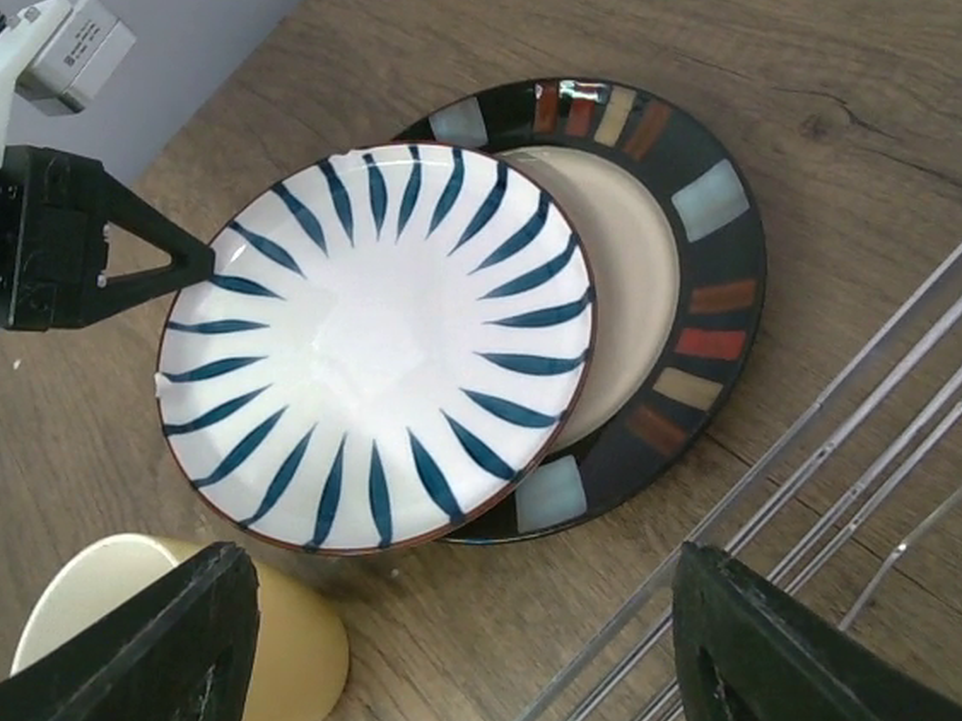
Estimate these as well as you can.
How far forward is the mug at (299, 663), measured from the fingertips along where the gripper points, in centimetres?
9.8 centimetres.
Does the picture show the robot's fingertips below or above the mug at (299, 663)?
Above.
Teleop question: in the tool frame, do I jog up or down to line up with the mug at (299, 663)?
Down.
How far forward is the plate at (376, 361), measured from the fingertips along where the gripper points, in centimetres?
20.5 centimetres.
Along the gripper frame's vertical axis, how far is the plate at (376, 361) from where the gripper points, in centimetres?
Down: 6.7 centimetres.
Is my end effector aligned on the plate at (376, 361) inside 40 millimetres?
No.
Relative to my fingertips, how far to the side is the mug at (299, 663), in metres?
Left: 0.060 metres.
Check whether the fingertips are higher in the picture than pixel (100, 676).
Yes.
